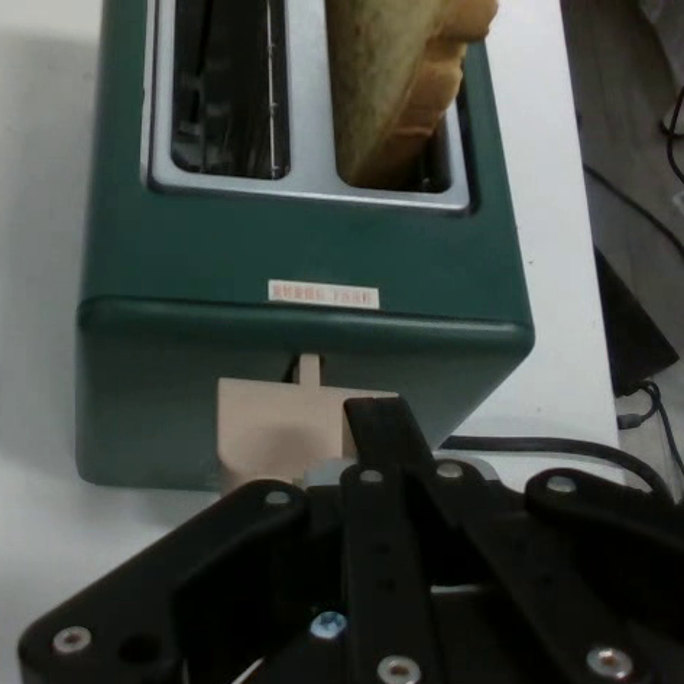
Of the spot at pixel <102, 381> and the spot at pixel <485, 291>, the spot at pixel <102, 381> is lower.
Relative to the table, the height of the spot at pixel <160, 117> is 7 inches.
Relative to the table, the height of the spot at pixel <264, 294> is 6 inches.
